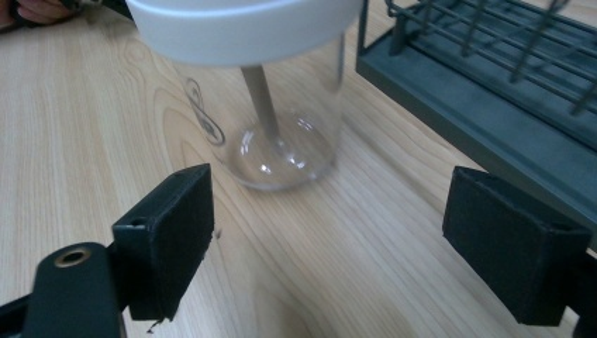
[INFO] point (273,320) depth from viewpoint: 13 cm
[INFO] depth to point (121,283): 6 cm
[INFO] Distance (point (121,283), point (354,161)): 13 cm
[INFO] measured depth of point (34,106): 24 cm
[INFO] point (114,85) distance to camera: 25 cm
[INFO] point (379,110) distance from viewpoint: 20 cm
